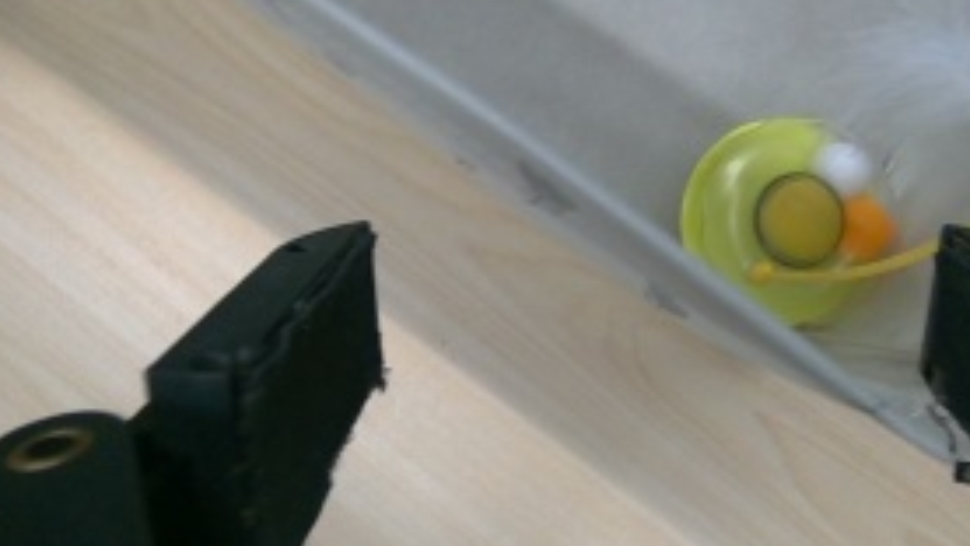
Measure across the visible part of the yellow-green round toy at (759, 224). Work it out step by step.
Real span ≈ 6.6 cm
Opposite edges: (685, 231), (842, 218)
Apparent span = √((842 − 685)² + (231 − 218)²) = 158 px
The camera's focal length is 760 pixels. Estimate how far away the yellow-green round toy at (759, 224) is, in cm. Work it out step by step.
Distance = focal length × real span / apparent span = 760 × 6.6 / 158 = 31.7 cm
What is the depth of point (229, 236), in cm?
37.3
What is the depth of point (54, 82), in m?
0.385
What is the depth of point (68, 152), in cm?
38.1
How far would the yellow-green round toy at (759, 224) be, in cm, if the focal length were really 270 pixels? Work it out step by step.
Distance = focal length × real span / apparent span = 270 × 6.6 / 158 = 11.3 cm
